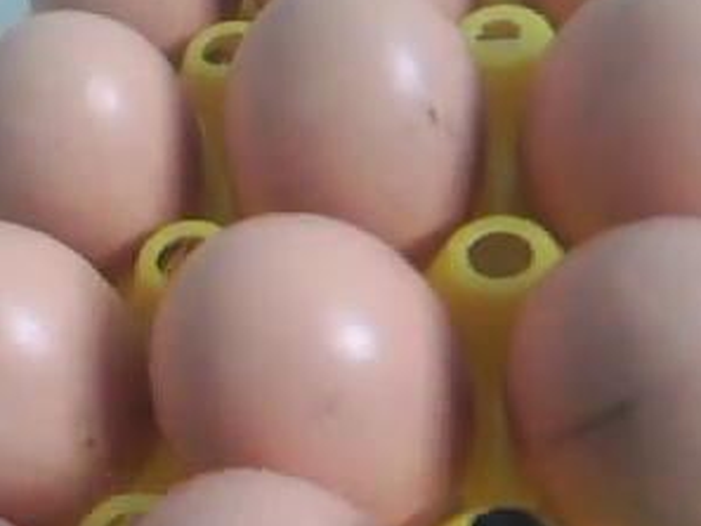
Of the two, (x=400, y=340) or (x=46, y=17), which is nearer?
(x=400, y=340)

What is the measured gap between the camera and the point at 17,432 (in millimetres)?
149

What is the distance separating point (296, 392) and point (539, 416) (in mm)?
32

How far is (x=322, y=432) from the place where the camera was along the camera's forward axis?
0.14 m

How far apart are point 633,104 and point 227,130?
0.06 metres

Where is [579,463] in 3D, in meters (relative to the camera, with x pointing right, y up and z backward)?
(0.027, -0.024, -0.144)

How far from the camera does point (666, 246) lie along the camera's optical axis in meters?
0.14

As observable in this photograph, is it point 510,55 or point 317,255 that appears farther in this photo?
point 510,55

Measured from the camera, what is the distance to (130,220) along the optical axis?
18.0 cm

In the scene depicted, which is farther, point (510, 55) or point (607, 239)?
point (510, 55)

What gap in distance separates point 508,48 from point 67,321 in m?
0.09

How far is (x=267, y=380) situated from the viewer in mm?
141

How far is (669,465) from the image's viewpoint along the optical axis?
13.9cm

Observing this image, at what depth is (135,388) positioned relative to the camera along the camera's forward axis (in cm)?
16.3

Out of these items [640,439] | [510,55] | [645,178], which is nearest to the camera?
[640,439]

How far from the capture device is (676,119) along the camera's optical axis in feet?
0.53

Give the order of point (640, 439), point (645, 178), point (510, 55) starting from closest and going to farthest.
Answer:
point (640, 439)
point (645, 178)
point (510, 55)

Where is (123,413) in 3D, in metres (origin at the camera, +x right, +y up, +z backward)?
(-0.031, -0.021, -0.159)

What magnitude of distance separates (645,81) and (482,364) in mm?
44

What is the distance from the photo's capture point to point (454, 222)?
180 mm

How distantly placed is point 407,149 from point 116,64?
48mm

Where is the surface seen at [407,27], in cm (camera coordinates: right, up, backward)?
(0.8, 3.4, -17.3)
